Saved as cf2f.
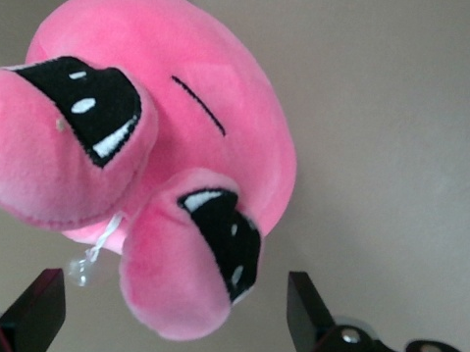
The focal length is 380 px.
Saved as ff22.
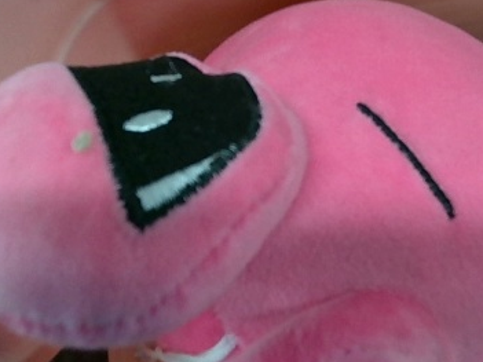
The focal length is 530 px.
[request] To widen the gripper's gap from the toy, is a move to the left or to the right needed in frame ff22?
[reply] Left.
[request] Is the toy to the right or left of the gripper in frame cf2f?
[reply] Left.
